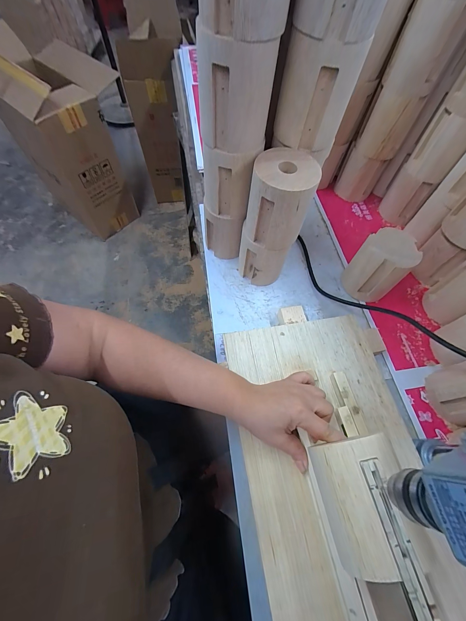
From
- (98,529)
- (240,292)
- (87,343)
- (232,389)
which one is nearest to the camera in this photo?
(98,529)

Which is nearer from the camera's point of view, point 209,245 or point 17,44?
point 209,245

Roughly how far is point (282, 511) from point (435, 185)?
573 millimetres

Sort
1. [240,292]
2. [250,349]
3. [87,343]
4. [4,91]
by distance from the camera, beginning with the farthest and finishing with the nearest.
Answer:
[4,91], [240,292], [250,349], [87,343]

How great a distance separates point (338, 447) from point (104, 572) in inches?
7.94

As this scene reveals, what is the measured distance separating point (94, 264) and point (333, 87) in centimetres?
129.9

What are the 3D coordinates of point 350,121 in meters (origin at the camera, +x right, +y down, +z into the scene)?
(0.212, -0.342, 0.473)

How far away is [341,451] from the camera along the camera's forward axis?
246 millimetres

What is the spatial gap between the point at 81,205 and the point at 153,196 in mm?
397

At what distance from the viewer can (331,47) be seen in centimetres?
24.7

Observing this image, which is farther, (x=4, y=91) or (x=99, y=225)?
(x=99, y=225)

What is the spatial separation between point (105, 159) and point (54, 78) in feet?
0.946

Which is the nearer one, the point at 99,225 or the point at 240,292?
the point at 240,292

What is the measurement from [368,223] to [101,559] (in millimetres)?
638

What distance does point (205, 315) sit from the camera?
1187mm

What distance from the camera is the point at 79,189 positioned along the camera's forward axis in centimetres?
114.9

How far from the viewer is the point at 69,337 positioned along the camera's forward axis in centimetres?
24.7

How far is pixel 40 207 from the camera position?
1.450m

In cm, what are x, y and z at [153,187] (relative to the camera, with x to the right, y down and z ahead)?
(-44.9, -69.9, 148.1)

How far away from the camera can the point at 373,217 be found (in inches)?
22.28

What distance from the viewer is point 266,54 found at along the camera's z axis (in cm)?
25.1

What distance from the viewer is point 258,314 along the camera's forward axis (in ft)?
1.431

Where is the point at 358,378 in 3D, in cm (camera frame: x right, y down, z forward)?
(17.4, 9.5, 36.3)
